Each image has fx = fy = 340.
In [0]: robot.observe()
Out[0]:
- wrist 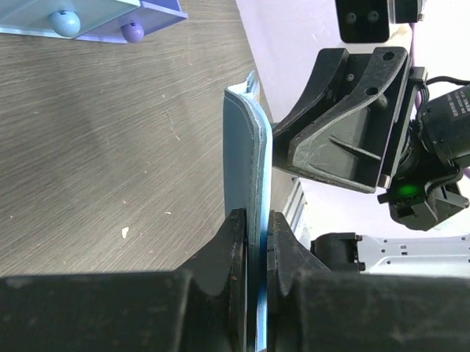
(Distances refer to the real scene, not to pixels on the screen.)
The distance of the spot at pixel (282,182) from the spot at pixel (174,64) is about 38 centimetres.
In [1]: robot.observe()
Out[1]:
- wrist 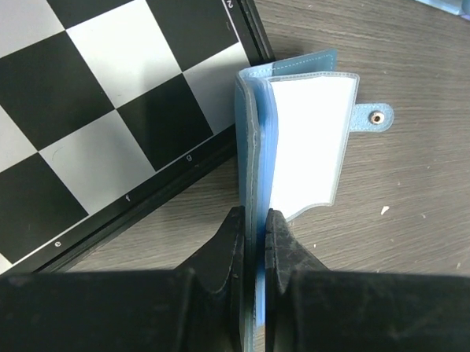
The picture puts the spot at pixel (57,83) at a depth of 14 centimetres.
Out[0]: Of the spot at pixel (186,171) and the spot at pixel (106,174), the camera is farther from the spot at pixel (186,171).
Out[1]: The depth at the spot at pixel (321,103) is 18 centimetres.
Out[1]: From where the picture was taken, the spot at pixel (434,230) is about 35 centimetres away.
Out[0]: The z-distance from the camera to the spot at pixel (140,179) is 34 centimetres.
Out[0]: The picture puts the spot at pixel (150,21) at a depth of 31 centimetres.
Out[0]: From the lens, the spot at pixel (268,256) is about 9 centimetres away.
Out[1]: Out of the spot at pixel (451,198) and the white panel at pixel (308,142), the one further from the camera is the spot at pixel (451,198).
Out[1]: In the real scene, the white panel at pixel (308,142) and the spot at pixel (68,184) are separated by 12 centimetres, point to point.
